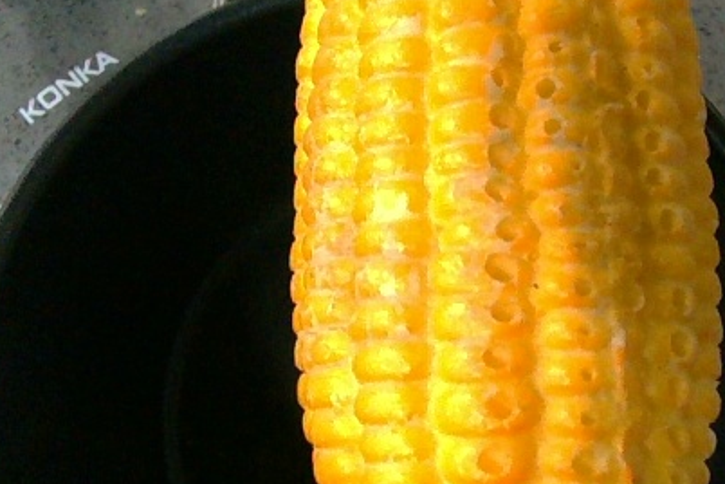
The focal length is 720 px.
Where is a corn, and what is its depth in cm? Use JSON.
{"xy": [504, 259], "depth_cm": 6.7}
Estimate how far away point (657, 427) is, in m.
0.07
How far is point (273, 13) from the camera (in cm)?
16.5
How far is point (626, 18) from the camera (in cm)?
7.3
